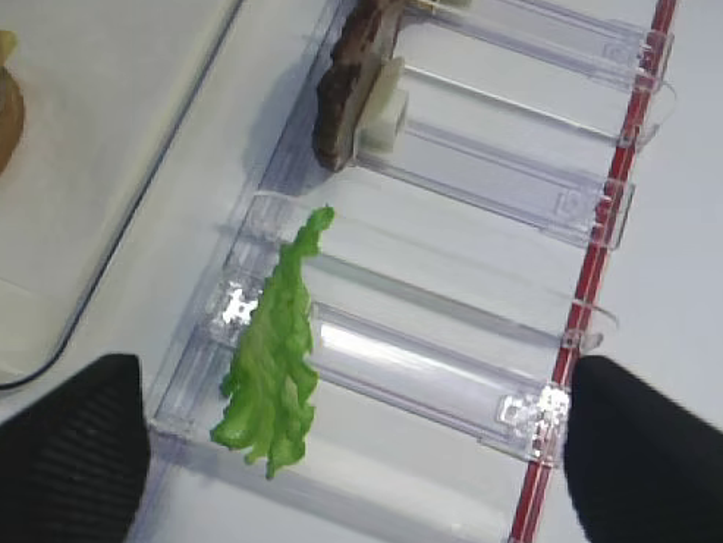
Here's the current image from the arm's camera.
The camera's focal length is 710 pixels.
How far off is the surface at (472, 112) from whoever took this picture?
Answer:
The depth is 0.392 meters.
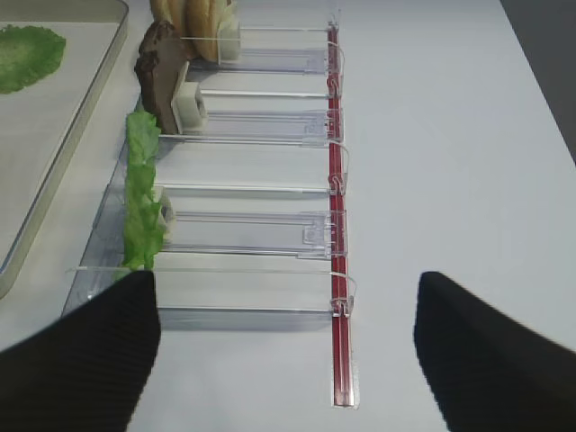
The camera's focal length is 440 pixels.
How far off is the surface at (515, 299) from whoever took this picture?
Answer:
The depth is 0.302 meters.
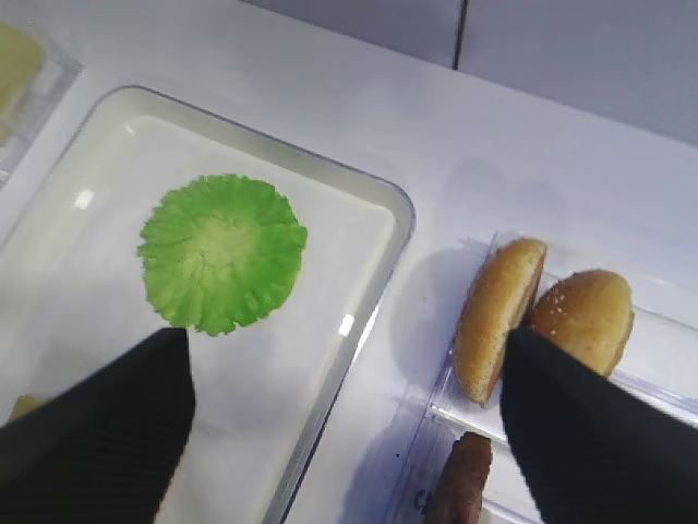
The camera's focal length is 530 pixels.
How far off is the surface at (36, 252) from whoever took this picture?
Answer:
The depth is 0.383 meters.
